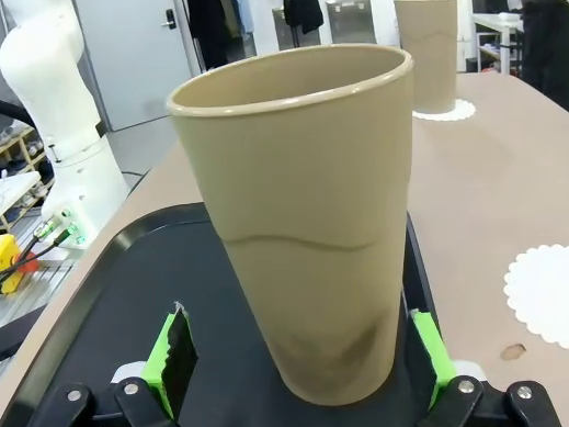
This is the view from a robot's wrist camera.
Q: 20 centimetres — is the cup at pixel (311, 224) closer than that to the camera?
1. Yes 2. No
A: 1. Yes
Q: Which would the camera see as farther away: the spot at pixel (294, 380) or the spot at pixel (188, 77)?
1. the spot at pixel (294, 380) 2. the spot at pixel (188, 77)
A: 2. the spot at pixel (188, 77)
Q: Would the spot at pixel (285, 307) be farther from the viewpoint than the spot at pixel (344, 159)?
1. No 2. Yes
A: 2. Yes
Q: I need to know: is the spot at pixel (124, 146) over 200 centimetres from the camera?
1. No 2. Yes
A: 2. Yes
